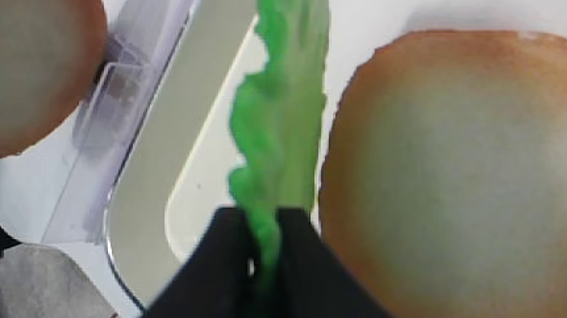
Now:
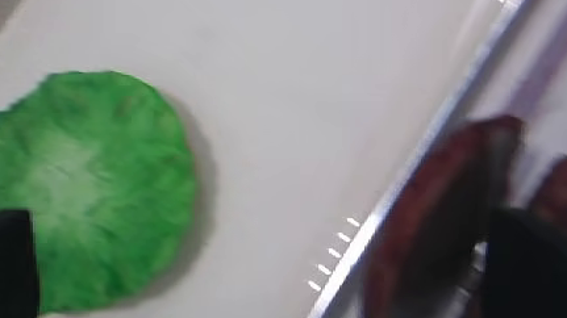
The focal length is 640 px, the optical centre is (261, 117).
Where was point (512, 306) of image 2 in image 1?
on the gripper
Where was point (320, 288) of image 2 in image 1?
out of view
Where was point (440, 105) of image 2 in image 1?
out of view
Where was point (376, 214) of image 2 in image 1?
out of view
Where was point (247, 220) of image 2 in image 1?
out of view
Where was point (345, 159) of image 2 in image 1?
out of view
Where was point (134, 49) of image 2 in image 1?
out of view
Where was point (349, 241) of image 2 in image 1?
out of view
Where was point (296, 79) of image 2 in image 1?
out of view
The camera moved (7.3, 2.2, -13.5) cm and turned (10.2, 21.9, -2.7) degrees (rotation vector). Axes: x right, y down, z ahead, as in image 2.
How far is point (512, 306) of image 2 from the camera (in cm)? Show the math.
Same point in image 1: it moves with the camera, so can't triangulate
Depth ~ 11.1 cm
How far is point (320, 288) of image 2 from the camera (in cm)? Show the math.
Same point in image 1: out of view, so can't triangulate
Depth ~ 29.2 cm
